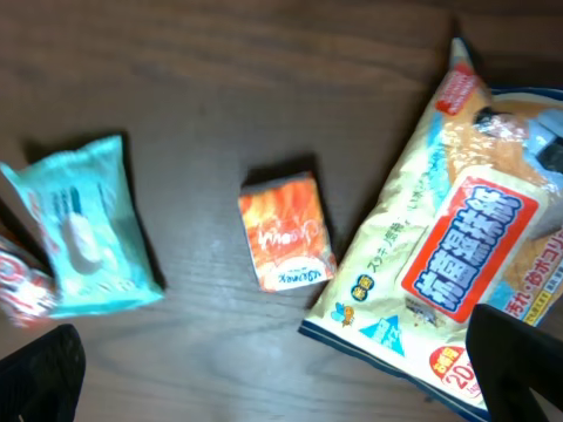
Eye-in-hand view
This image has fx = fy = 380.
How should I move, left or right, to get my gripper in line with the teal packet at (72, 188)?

left

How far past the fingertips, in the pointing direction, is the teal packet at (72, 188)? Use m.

0.163

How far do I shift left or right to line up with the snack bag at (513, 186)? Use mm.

right 143

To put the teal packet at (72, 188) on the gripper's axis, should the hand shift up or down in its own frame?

down

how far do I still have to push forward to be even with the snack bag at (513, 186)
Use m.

0.133

